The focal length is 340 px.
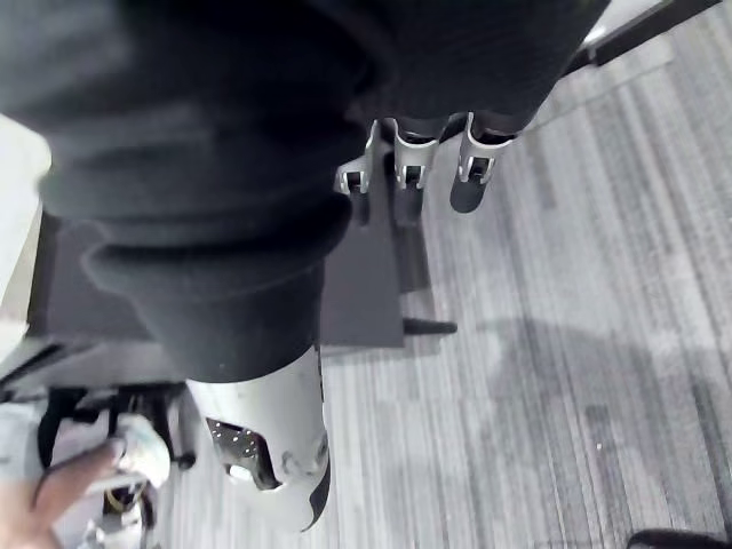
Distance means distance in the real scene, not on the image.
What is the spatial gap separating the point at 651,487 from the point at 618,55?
73.1 centimetres

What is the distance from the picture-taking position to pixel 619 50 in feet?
1.986

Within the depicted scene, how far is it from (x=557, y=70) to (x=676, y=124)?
732 millimetres

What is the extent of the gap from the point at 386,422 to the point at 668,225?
644 mm

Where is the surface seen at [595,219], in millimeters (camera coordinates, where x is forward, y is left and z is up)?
(613, -421, 121)

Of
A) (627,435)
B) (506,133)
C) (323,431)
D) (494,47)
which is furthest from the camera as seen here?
(627,435)

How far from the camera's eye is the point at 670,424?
19.65 inches

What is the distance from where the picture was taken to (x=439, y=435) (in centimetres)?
71.3

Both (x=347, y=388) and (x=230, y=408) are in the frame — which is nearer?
(x=230, y=408)

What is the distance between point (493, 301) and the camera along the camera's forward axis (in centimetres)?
69.9

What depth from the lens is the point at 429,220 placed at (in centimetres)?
83.8

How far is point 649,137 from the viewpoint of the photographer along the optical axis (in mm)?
583

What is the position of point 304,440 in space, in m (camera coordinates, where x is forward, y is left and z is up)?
(0.074, 0.011, -0.033)

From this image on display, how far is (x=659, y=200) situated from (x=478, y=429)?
0.501m

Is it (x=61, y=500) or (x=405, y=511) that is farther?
(x=61, y=500)

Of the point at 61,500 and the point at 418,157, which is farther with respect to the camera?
the point at 61,500

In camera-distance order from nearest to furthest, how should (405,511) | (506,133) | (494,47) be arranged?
(494,47) → (506,133) → (405,511)

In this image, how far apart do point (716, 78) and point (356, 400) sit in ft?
2.985

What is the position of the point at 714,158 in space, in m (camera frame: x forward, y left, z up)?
(0.523, -0.550, 0.200)

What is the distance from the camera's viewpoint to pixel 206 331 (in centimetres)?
5.7

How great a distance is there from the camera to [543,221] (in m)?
0.669

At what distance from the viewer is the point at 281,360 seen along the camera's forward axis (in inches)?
2.52

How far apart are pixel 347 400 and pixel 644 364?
0.609 metres
